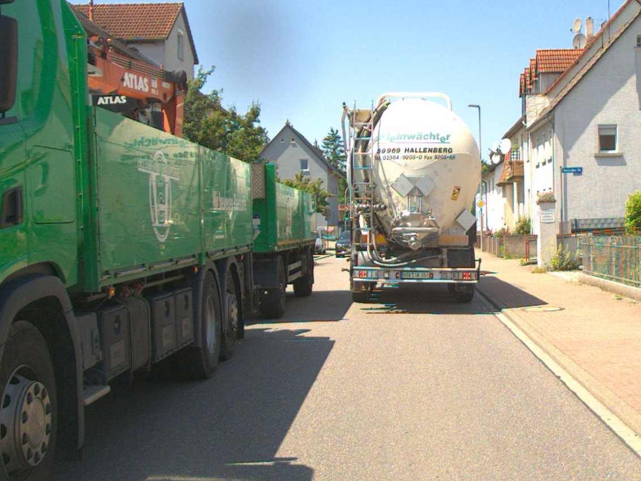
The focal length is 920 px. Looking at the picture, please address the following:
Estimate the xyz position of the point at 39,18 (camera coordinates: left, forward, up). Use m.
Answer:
(1.32, 4.49, 1.00)

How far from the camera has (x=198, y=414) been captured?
7.64 meters

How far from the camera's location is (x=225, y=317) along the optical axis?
10.5 metres

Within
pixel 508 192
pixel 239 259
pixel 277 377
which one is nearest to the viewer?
pixel 277 377

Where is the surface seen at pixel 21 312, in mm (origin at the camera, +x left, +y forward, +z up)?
(1499, 4814, -345)

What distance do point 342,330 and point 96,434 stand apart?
774 cm

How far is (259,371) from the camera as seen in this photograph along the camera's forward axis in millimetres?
9826

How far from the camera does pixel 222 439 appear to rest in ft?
22.4

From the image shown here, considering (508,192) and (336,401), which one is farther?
(508,192)

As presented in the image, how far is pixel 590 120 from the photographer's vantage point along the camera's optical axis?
1728 inches

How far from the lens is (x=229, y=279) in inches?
419

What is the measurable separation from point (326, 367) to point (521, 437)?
3.83 metres

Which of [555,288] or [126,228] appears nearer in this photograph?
[126,228]

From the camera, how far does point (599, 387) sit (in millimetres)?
8409

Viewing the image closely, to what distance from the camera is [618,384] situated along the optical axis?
8.50 meters

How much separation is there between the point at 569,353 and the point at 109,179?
6.32m

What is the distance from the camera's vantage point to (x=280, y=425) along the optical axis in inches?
281

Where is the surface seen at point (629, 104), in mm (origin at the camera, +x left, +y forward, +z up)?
(-15177, 43673, 6356)

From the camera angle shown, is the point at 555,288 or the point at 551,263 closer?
the point at 555,288

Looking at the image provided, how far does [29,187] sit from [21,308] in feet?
1.99

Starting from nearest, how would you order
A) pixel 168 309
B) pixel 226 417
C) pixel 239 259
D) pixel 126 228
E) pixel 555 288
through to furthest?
pixel 126 228, pixel 226 417, pixel 168 309, pixel 239 259, pixel 555 288

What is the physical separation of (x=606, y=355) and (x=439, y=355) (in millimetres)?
1957

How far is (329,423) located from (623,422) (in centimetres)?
231
